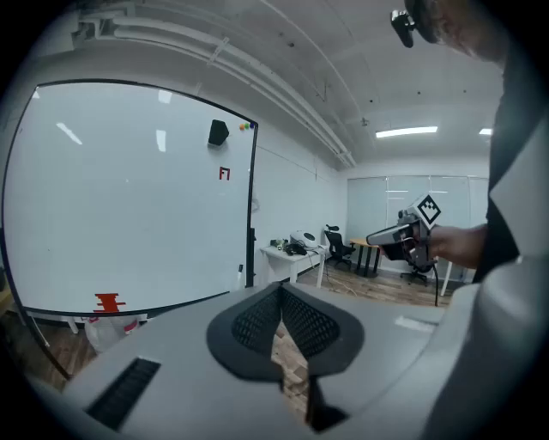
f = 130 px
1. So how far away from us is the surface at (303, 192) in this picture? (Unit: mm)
The camera is separated from the surface at (303, 192) by 2376mm.
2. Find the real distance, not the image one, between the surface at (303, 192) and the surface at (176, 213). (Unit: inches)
Measured in 3D, the distance from the surface at (303, 192) to the surface at (176, 213) is 86.8in.
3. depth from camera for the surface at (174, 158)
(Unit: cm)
The distance between the lens and the surface at (174, 158) is 38.9cm.
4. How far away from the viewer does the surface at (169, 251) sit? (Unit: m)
From the viewpoint of this photo, the surface at (169, 251) is 0.401m away.
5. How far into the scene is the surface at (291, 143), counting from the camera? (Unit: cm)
From the viewpoint of this photo, the surface at (291, 143) is 210.2cm away.
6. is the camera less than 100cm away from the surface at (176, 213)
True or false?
True.
